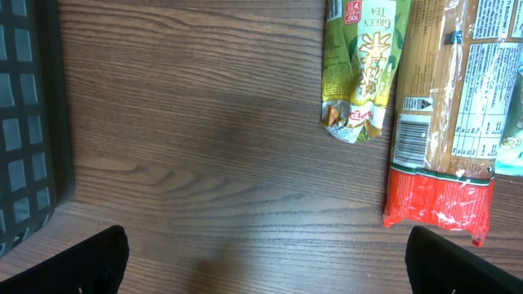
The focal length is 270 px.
Query: How far is the packet at (x=365, y=27) beyond where the jaws currently end, along the gripper axis? Give it in cm. Round it.
Result: 13 cm
Query: Determine the left-right offset of the packet at (x=365, y=27) from the fingertips. Give it in cm. Round it.
Result: right by 7 cm
Query: Which way, up or down in its own camera frame, should the end effector shift to point directly at the packet at (x=365, y=27)?
Result: up
